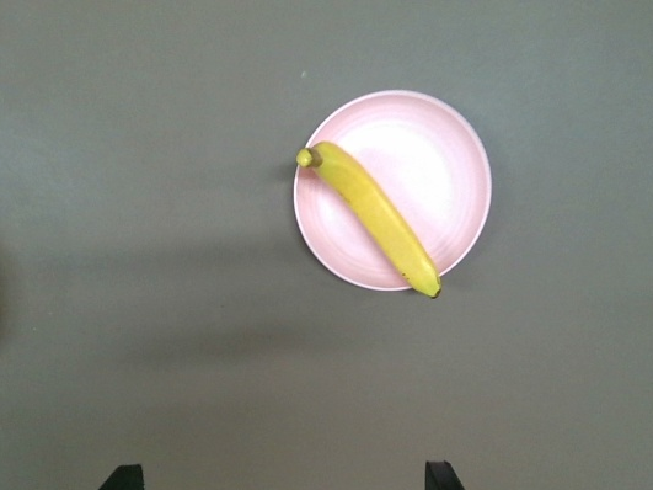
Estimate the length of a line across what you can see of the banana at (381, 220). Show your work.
Real span ≈ 18.7 cm
Endpoints: (314, 146), (441, 285)
Apparent span = √((441 − 314)² + (285 − 146)²) = 188 px
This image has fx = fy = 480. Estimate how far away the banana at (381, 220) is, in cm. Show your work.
Distance = focal length × real span ÷ apparent span = 480 × 18.7 ÷ 188 = 47.7 cm
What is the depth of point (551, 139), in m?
0.480
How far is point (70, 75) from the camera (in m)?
0.495
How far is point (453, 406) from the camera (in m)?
0.555
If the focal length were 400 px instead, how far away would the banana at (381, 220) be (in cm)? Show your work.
Distance = focal length × real span ÷ apparent span = 400 × 18.7 ÷ 188 = 39.8 cm
